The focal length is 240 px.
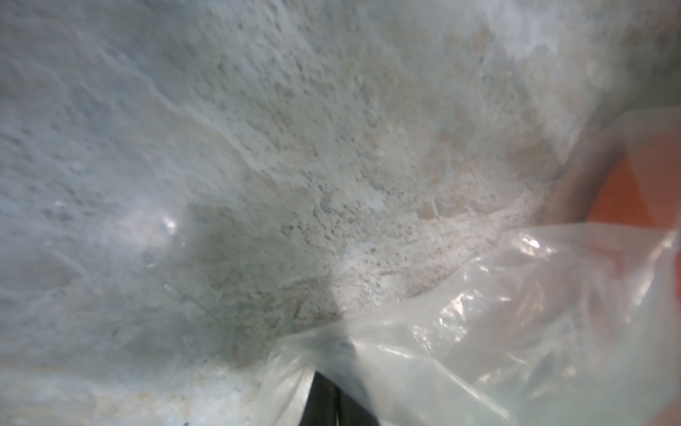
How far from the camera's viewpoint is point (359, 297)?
0.290 feet

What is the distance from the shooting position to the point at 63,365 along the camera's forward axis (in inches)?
2.69

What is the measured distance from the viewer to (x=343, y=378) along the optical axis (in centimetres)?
7.6

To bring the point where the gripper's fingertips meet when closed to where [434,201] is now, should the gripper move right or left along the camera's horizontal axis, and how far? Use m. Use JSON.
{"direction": "right", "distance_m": 0.034}

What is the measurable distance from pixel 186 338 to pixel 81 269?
33mm

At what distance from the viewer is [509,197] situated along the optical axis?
0.303 feet

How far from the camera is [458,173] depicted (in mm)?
82

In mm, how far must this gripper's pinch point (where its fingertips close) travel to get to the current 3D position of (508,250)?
83

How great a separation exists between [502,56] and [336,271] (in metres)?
0.08

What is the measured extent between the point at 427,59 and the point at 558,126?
0.06 metres

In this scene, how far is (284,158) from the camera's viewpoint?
6.5 centimetres

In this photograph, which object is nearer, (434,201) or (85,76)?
(85,76)

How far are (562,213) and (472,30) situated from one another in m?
0.08

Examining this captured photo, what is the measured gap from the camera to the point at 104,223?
0.06 m

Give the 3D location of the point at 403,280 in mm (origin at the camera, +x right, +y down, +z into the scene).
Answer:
(26, 23, 92)

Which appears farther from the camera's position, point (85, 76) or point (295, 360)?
point (295, 360)

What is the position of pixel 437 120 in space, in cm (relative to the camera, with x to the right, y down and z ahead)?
(3.1, -2.8, 7.3)

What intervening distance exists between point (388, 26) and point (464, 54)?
2.5 cm

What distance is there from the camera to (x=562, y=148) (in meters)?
0.09

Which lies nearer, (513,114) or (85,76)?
(85,76)

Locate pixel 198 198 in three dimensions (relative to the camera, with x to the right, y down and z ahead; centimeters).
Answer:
(-3.6, -0.5, 6.2)

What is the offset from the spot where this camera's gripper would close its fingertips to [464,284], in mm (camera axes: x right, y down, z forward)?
(54, -24, 5)

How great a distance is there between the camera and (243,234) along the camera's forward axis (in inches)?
2.71
